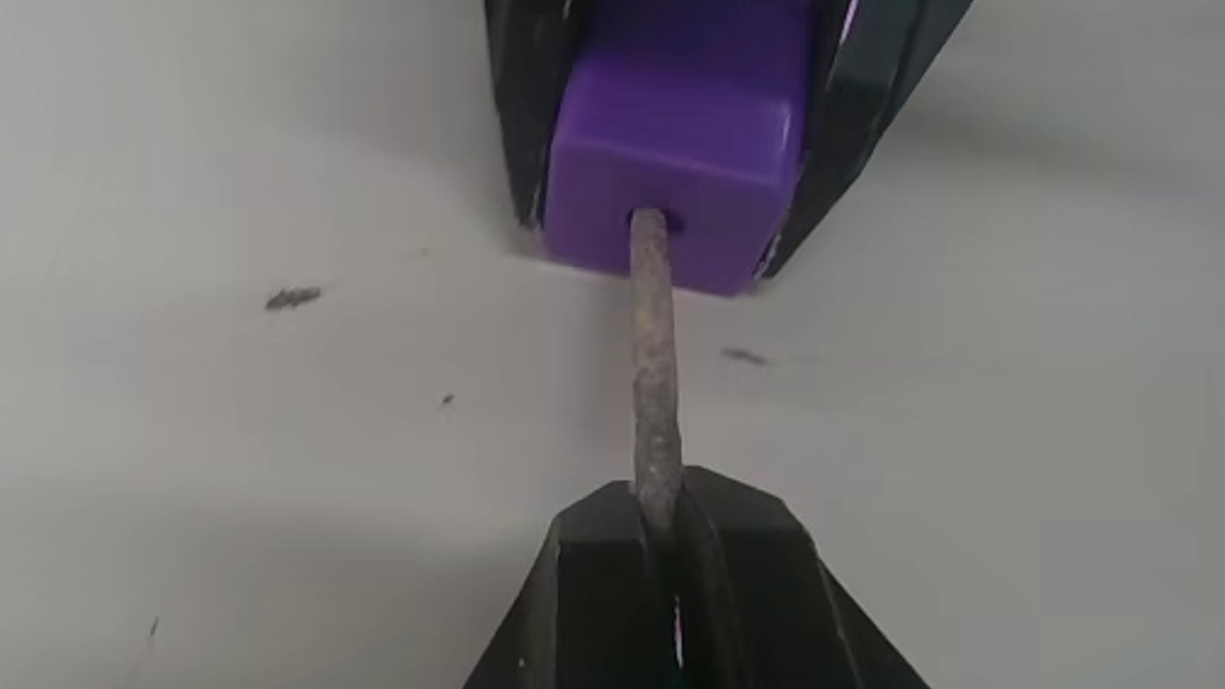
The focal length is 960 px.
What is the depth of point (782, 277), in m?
0.135
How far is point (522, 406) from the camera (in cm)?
12.6
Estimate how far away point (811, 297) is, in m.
0.134
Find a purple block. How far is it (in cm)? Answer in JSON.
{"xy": [682, 105], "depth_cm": 11.0}
